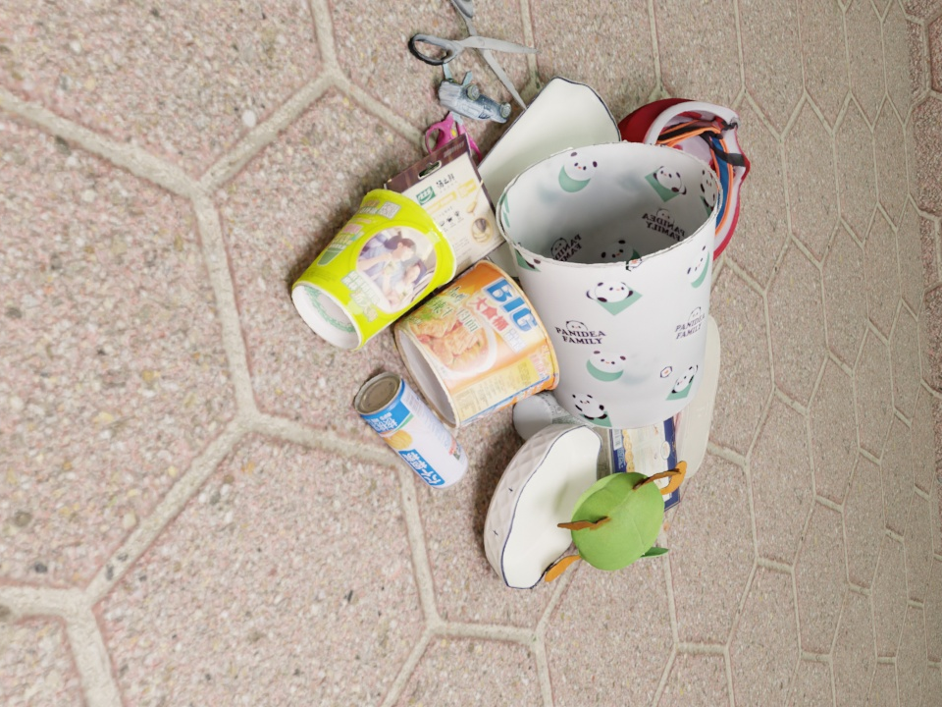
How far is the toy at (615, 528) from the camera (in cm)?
108.8
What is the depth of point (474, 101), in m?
0.961
